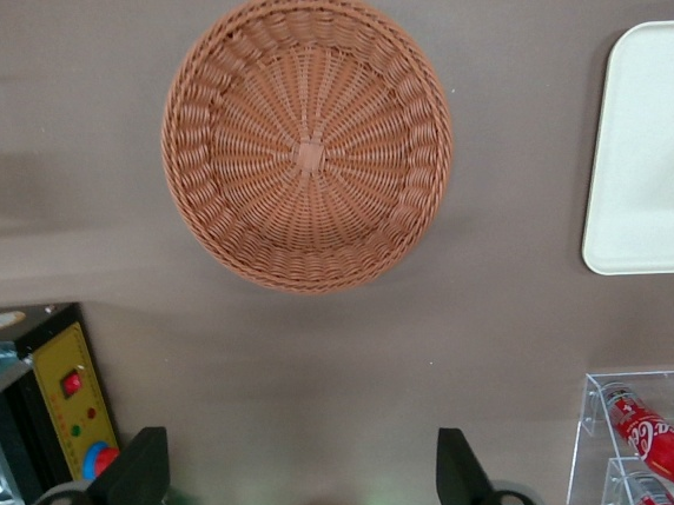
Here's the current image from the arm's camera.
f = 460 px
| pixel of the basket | (306, 144) |
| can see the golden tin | No. |
